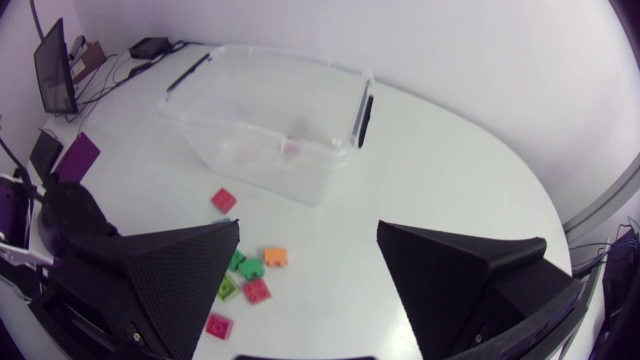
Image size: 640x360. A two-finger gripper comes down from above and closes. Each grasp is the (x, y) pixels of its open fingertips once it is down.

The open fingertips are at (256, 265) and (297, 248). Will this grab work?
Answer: No

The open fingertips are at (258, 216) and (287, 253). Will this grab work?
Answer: No

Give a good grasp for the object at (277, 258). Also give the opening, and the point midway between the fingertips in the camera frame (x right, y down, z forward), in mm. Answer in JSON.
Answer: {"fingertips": [[277, 245], [277, 274]], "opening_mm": 46, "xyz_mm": [-50, 137, 320]}

